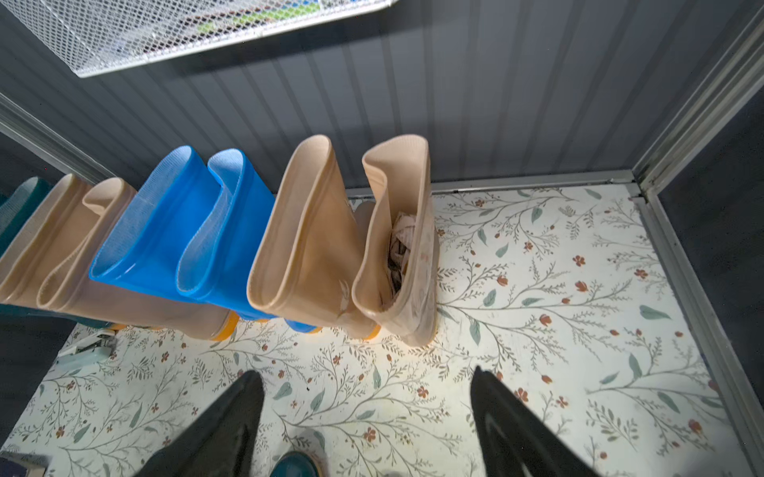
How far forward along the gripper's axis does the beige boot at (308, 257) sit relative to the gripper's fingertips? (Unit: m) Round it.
~0.14 meters
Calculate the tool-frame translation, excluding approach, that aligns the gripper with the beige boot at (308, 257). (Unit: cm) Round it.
6 centimeters left and 4 centimeters down
